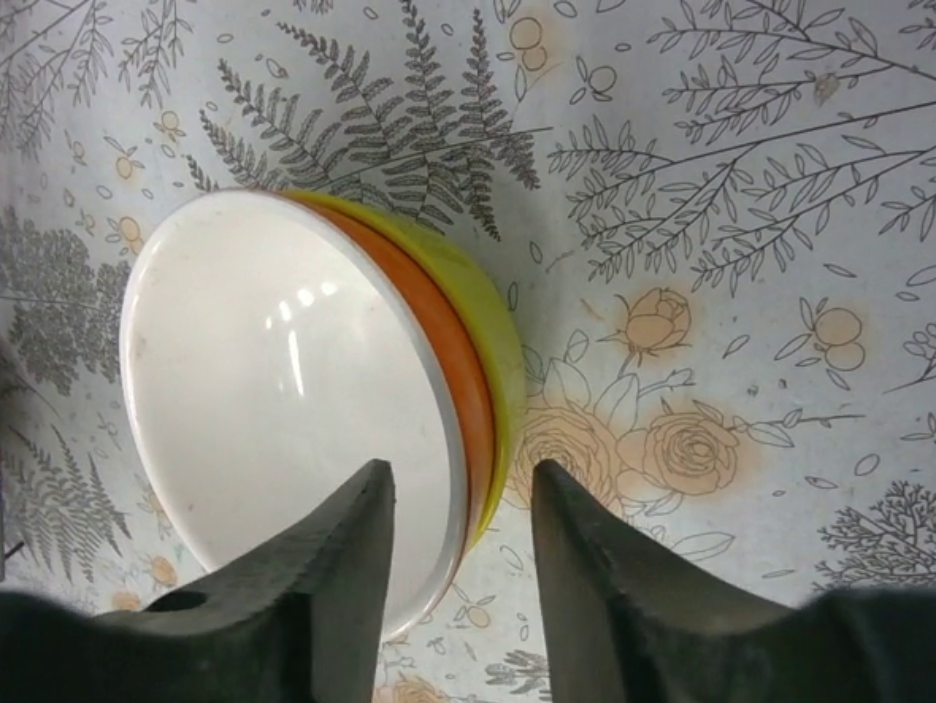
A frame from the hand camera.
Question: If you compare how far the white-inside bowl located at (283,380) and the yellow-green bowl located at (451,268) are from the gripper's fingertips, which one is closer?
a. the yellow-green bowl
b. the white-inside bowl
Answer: a

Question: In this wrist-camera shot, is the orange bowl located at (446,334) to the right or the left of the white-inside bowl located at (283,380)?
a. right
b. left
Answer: a

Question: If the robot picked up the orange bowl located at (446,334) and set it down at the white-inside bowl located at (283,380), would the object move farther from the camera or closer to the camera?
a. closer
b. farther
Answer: b

